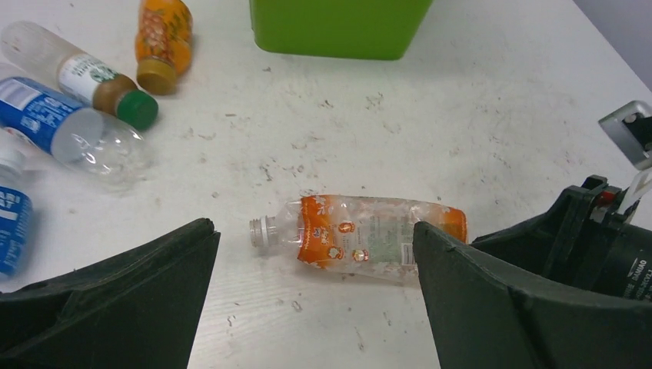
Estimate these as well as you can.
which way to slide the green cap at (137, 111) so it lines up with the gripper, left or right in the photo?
right

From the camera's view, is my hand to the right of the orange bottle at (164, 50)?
yes

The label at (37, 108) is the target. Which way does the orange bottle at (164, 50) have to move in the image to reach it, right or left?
left

